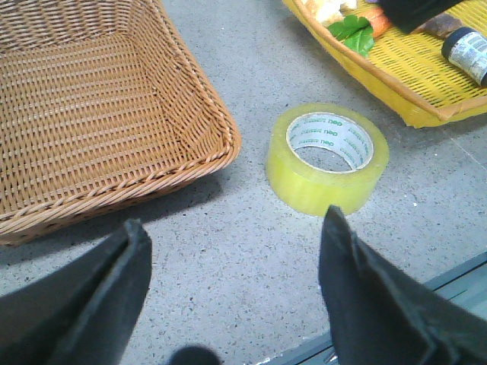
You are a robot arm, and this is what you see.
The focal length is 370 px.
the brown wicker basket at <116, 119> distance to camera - 16in
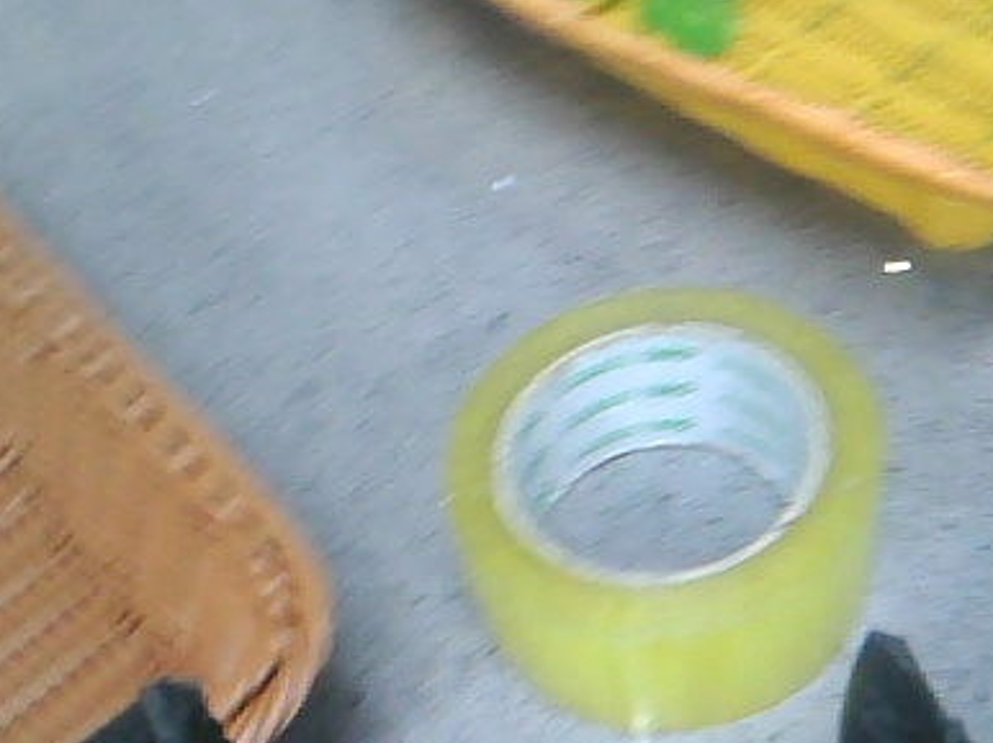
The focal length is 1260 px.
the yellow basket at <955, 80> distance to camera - 17in
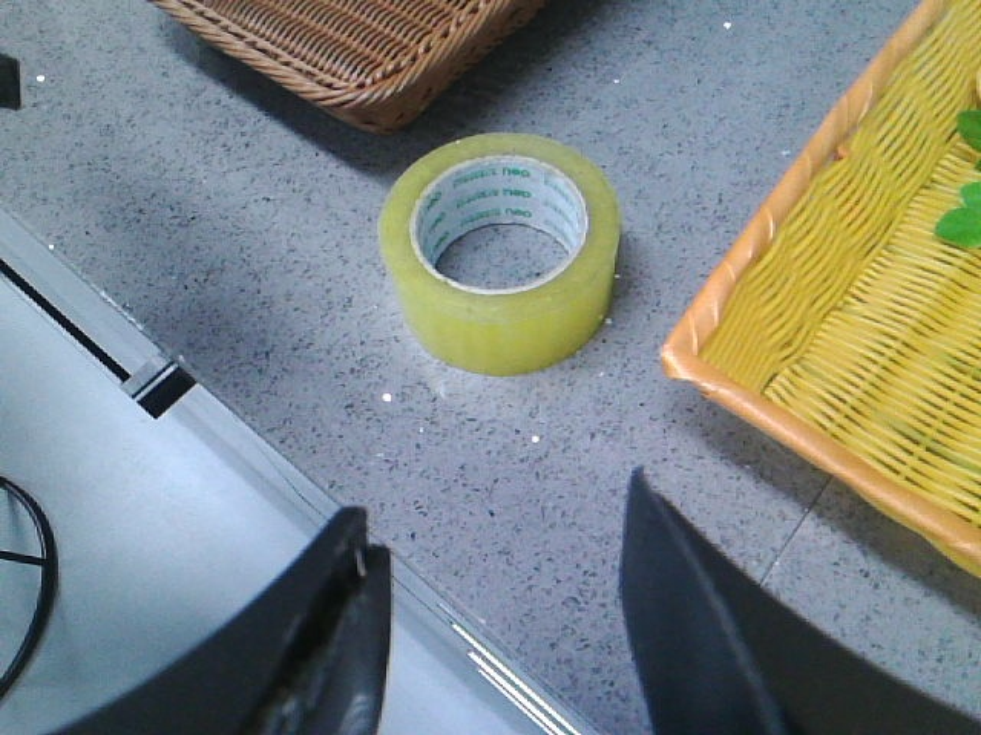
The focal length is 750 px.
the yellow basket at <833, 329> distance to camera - 14in
